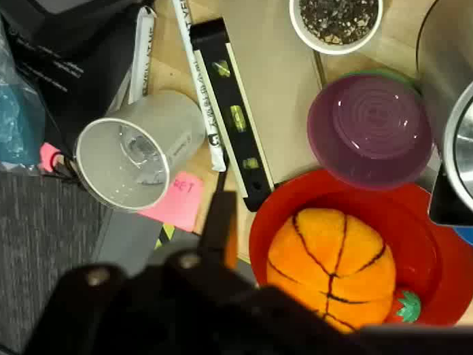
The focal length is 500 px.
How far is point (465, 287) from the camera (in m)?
0.553
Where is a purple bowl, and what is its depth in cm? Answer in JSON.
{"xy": [370, 134], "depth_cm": 50.5}
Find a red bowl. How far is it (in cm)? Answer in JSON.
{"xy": [436, 258], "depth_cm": 56.1}
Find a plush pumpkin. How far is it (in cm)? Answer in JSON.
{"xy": [330, 265], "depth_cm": 49.7}
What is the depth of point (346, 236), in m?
0.507
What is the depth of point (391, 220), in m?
0.557
